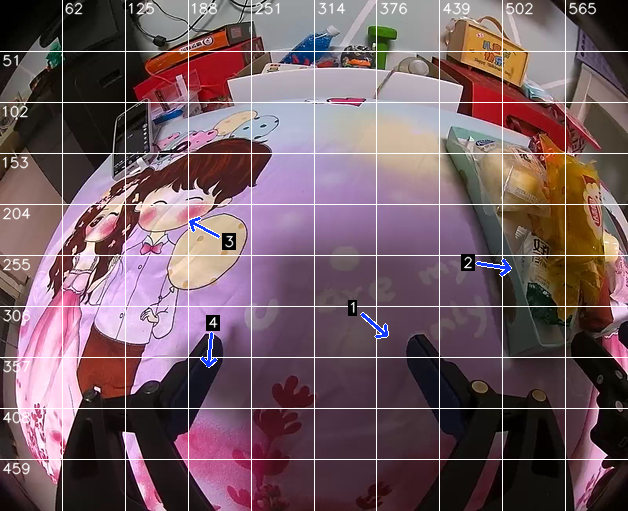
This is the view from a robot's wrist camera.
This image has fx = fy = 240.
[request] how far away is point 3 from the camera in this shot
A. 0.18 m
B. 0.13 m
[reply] A. 0.18 m
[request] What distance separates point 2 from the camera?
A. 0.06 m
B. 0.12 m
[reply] B. 0.12 m
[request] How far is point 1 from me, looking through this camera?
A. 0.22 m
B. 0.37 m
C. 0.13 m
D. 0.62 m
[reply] C. 0.13 m
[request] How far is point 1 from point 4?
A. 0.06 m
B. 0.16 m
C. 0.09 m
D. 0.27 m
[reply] C. 0.09 m
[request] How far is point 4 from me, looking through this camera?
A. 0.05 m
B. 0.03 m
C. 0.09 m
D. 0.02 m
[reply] C. 0.09 m
